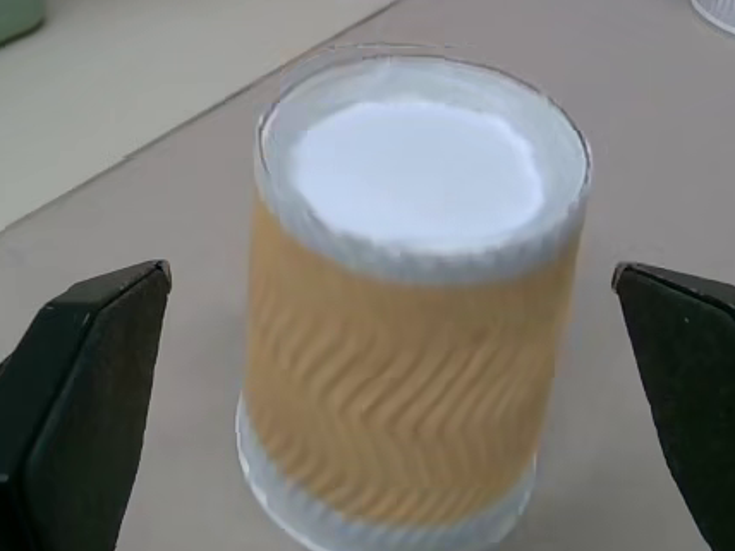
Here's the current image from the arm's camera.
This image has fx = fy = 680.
Now determine: point <358, 6> or point <279, 337>, which is farther from the camera? Answer in a sentence.
Point <358, 6> is the farther one.
Point <279, 337> from point <495, 308>, distance, in m? Tell me briefly.
approx 0.035 metres
How far is point <471, 380> from me, looking through this camera, in m? Tell me briefly.
Depth: 0.104 metres.
Between point <334, 167> and point <435, 387>, how far is it, in m? Answer in a sentence.
I get 0.037 metres.
Give an estimate of the distance between point <358, 6> and point <471, 380>. In m, please. Tell me briefly.
Best guess: 0.239 metres.
